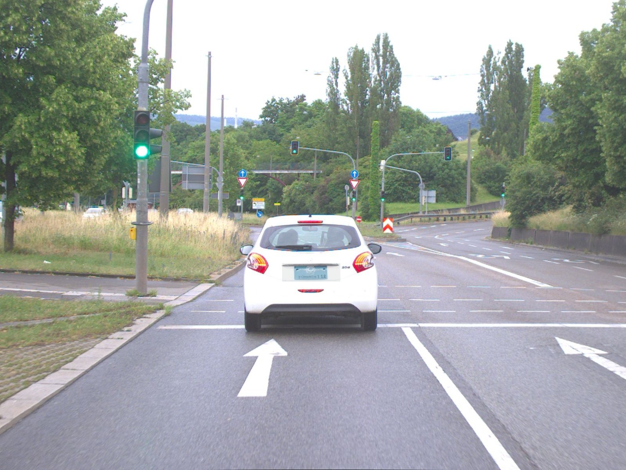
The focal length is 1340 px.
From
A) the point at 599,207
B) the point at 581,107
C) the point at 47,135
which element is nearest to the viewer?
the point at 47,135

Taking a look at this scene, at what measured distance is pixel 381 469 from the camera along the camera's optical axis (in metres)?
7.86

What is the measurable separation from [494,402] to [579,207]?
62.7 meters

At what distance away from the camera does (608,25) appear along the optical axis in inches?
2434

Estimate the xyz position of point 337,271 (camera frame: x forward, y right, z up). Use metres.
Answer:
(15.82, 0.29, -0.43)

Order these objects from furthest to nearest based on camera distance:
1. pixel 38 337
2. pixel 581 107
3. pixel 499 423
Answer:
pixel 581 107 → pixel 38 337 → pixel 499 423

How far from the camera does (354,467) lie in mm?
7988

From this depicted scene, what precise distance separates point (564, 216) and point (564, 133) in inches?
431

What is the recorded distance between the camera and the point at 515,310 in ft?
64.6

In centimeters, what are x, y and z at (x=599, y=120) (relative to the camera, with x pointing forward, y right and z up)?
(5977, 1277, 508)

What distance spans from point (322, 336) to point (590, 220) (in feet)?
158

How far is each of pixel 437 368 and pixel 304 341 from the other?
3.02 m

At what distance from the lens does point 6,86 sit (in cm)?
3053

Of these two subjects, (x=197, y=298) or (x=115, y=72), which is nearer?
(x=197, y=298)

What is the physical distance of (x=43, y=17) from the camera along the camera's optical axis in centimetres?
3099

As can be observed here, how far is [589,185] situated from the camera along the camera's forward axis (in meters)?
65.1

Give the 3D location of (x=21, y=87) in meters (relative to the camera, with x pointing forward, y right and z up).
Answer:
(31.03, -6.75, 3.40)

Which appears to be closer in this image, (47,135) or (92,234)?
(47,135)

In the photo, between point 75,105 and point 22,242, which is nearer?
point 75,105

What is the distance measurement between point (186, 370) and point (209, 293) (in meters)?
10.7

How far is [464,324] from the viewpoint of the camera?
57.4 ft

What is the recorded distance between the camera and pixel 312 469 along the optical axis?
7911 millimetres

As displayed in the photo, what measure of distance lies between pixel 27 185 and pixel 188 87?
62.2 feet
